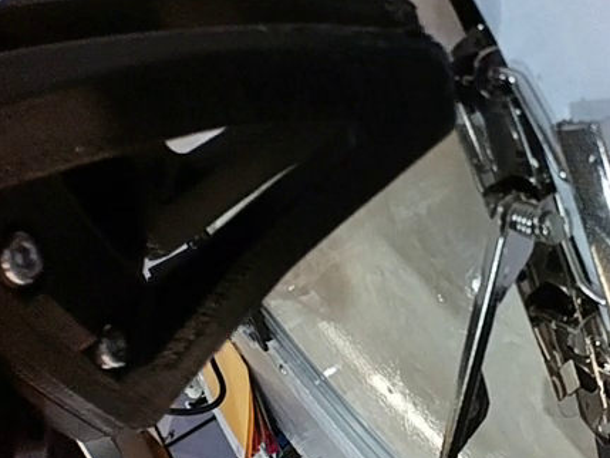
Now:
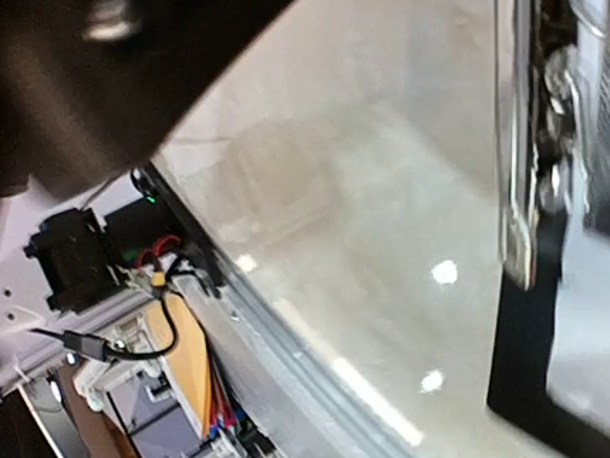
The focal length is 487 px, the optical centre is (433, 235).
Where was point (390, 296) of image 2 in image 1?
[442, 402]
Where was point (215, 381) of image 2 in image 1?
[258, 411]
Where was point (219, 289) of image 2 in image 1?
[267, 343]
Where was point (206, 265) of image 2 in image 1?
[255, 322]
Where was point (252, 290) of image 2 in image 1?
[301, 352]
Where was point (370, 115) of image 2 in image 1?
[425, 263]
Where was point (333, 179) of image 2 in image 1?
[387, 299]
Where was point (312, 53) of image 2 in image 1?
hidden
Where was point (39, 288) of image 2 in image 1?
hidden
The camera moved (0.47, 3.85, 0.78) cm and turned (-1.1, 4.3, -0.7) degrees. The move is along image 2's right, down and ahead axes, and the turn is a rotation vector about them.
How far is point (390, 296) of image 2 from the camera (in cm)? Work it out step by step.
Same point in image 1: (442, 402)
Lens distortion: too large to triangulate
Depth ~ 17.0 cm
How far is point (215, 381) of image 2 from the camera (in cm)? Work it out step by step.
Same point in image 1: (258, 411)
Lens distortion: too large to triangulate
Depth ~ 74.7 cm
